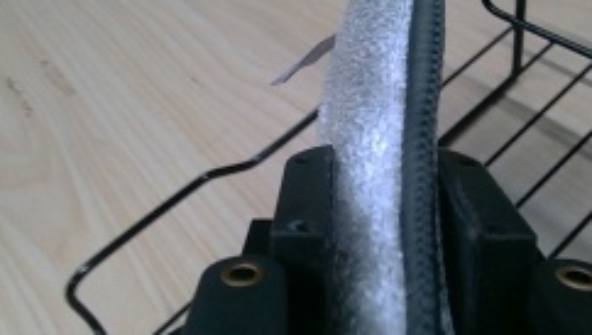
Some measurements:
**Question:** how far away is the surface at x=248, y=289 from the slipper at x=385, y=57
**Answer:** Around 5.4 cm

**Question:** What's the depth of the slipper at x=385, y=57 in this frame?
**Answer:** Around 10.0 cm

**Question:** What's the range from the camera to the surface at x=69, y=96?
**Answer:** Around 31.7 cm

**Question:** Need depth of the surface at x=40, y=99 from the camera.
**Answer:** Around 32.4 cm

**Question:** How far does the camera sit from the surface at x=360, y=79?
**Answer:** Around 10.6 cm

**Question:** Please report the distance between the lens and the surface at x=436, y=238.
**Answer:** Around 8.2 cm

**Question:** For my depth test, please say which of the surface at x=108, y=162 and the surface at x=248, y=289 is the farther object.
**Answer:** The surface at x=108, y=162

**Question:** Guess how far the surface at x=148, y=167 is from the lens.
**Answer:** Around 26.5 cm

